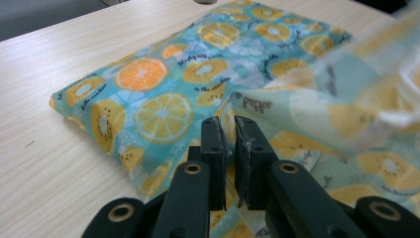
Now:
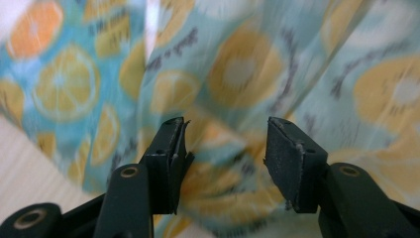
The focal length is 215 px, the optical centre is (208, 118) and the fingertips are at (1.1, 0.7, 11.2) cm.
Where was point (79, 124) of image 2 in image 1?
[167, 148]
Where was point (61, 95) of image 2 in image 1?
[160, 124]
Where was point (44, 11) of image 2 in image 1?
[151, 64]
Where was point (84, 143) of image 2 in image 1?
[166, 164]
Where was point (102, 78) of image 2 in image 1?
[194, 120]
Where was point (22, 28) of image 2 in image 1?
[130, 69]
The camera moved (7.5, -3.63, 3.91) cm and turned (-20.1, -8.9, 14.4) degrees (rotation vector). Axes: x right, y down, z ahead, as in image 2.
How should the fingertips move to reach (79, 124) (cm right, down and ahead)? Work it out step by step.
Match in image 1: (167, 148)
Lens distortion: small
Corrected for the turn = (167, 148) rotated by (20.1, 8.9, -14.4) degrees = (200, 78)
Disparity in x = 200 - 79 = 121 px
Pixels from centre = 200 - 208 = -8 px
Depth = (focal length * move right - pixels from centre * move ahead) / disparity = (215 * 7.5 - (-8) * 3.91) / 121 = (1612.5 - (-31.28)) / 121 = 1643.78 / 121 = 13.6 cm
Right of the camera = (x - centre x) * depth / focal length = (79 - 208) * 13.6 / 215 = -8.2 cm
Down from the camera = (y - centre y) * depth / focal length = (124 - 118) * 13.6 / 215 = 0.4 cm
From the fingertips = (right, down, depth) - fingertips = (-8.2, 0.4, 13.6) - (1.1, 0.7, 11.2) = (-9.3, -0.3, 2.4) cm
Is that point where the fingertips would close? no
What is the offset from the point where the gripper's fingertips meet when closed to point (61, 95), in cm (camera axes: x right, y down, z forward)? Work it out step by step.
Match in image 1: (160, 124)
Lens distortion: small
Corrected for the turn = (160, 124) rotated by (20.1, 8.9, -14.4) degrees = (186, 56)
Disparity in x = 186 - 61 = 125 px
Pixels from centre = 186 - 208 = -22 px
Depth = (focal length * move right - pixels from centre * move ahead) / disparity = (215 * 7.5 - (-22) * 3.91) / 125 = (1612.5 - (-86.02)) / 125 = 1698.52 / 125 = 13.6 cm
Right of the camera = (x - centre x) * depth / focal length = (61 - 208) * 13.6 / 215 = -9.3 cm
Down from the camera = (y - centre y) * depth / focal length = (95 - 118) * 13.6 / 215 = -1.5 cm
From the fingertips = (right, down, depth) - fingertips = (-9.3, -1.5, 13.6) - (1.1, 0.7, 11.2) = (-10.4, -2.2, 2.4) cm
Is that point where the fingertips would close? no
